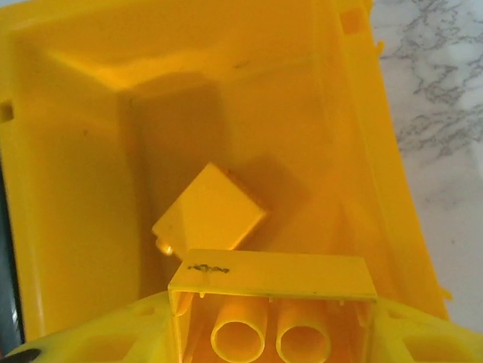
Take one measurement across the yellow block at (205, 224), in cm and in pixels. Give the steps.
Physical size: about 3.9 cm
Edges: (177, 255), (239, 187)
Size in pixels = sqrt((239 - 177)^2 + (255 - 187)^2) = 92 px
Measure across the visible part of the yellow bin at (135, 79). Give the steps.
Physical size: about 11.9 cm
Edges: (6, 183), (392, 128)
Size in pixels = sqrt((392 - 6)^2 + (183 - 128)^2) = 390 px
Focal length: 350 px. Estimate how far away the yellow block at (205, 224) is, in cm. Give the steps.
Distance from the camera = focal length * physical size / size in pixels = 350 * 3.9 / 92 = 14.8 cm
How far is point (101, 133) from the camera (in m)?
0.15
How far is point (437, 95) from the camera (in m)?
0.17
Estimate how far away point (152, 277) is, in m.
0.16
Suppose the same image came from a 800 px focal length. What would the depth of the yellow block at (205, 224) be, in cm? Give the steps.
Distance from the camera = focal length * physical size / size in pixels = 800 * 3.9 / 92 = 33.9 cm
